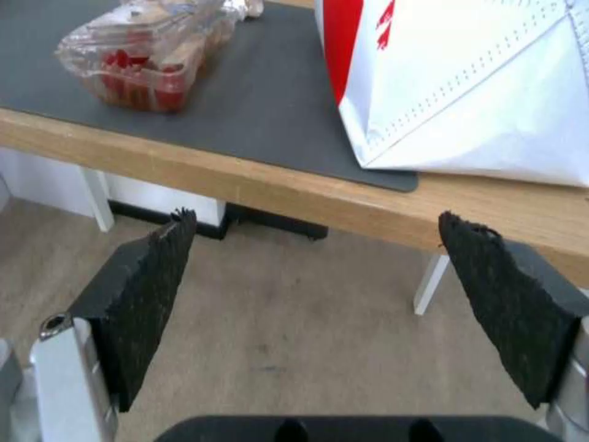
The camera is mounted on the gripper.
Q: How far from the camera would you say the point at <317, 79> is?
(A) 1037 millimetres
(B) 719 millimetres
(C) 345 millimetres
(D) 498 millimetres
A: (C)
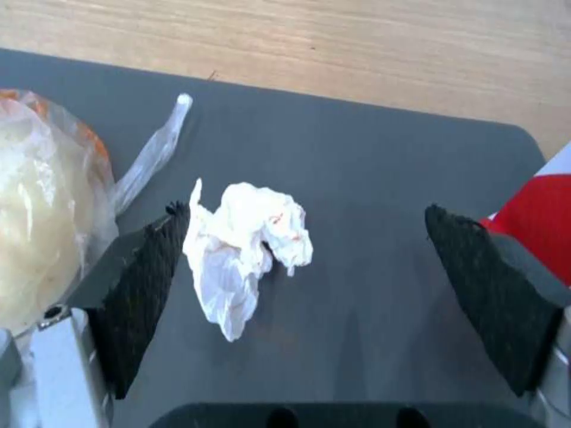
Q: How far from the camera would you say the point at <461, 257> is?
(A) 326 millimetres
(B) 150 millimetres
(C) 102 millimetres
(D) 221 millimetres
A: (C)
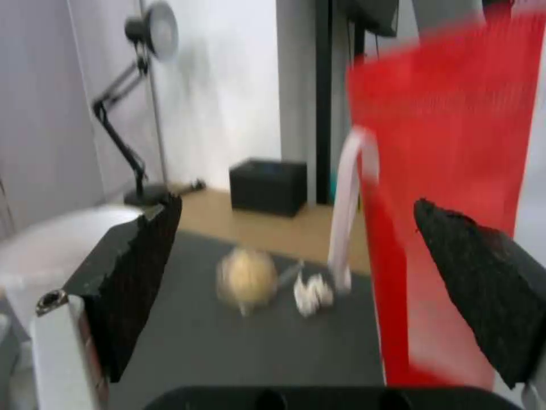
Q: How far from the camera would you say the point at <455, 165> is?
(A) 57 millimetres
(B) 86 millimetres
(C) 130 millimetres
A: (C)
